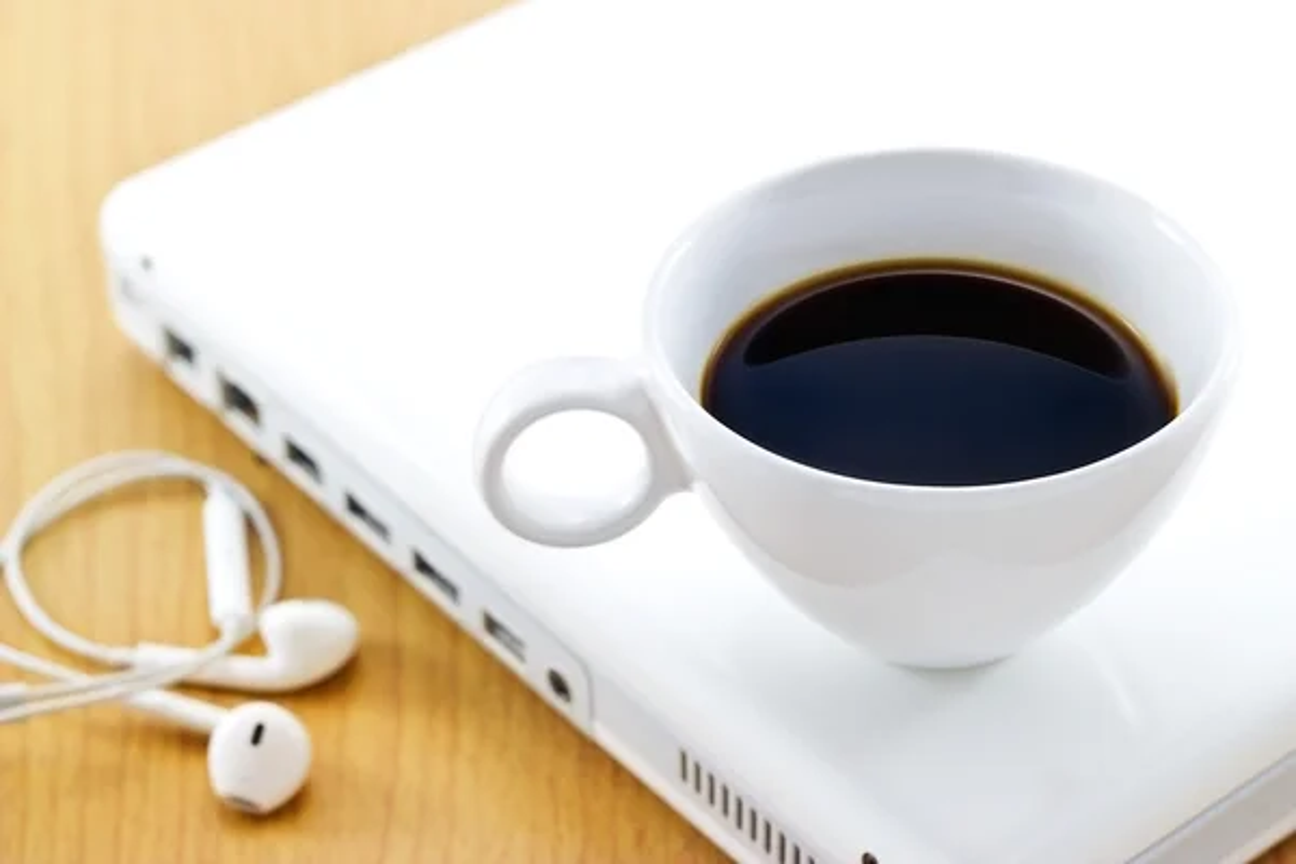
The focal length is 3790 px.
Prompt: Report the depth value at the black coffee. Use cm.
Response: 55.9 centimetres.

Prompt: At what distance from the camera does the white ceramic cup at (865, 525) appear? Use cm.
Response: 52.0 centimetres.

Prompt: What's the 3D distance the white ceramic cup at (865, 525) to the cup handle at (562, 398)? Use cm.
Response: 4.7 centimetres.

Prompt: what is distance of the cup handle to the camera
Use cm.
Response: 53.4 centimetres.

